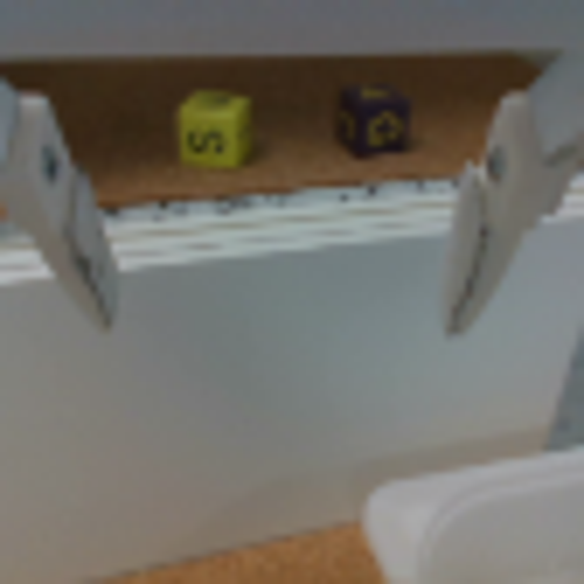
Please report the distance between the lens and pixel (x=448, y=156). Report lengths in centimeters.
~48.9 cm
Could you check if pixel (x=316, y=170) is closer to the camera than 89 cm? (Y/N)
Y
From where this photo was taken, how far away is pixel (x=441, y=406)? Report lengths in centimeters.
~51.6 cm
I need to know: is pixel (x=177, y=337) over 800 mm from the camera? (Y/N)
N
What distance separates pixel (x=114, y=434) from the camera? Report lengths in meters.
~0.438 m
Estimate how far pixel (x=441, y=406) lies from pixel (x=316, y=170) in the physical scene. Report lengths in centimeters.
~19.0 cm
